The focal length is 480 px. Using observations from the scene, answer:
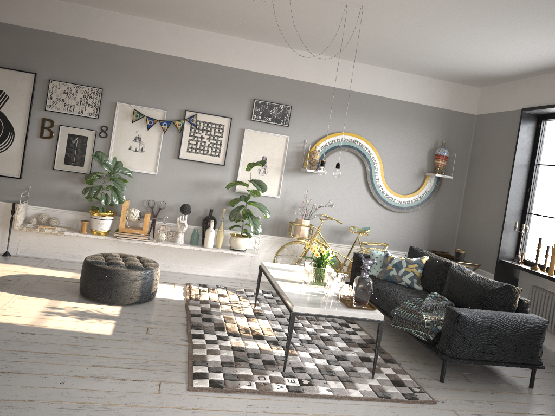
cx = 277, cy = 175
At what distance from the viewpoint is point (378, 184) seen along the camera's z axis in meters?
6.40

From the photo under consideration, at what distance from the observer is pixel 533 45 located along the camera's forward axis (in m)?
4.55

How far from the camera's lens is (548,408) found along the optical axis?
3.61 metres

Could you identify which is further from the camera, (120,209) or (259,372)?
(120,209)

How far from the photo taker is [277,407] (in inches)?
118

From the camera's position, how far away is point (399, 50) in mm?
5436

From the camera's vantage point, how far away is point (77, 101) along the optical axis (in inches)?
221

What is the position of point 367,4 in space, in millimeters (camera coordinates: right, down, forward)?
(777, -1484, 4155)

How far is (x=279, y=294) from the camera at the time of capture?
3.87 meters

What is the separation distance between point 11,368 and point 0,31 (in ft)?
13.3

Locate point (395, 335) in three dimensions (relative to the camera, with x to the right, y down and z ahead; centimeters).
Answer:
(119, 160, 481)

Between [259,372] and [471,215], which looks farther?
[471,215]

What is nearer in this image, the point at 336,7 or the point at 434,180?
the point at 336,7

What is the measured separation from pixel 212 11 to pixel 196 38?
2.84 ft

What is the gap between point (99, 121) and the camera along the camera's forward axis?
571 centimetres

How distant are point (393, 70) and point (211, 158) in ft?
8.82

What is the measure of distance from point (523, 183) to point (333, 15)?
3.15 metres

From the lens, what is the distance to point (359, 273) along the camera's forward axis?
18.5 feet

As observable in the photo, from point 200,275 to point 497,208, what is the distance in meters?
3.78

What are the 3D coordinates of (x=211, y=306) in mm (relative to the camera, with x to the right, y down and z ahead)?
(-653, 1296, 4720)

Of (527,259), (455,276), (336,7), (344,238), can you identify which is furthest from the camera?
(344,238)

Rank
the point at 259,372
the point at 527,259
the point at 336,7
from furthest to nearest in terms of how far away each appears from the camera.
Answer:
the point at 527,259 > the point at 336,7 > the point at 259,372

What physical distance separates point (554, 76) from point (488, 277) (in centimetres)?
247
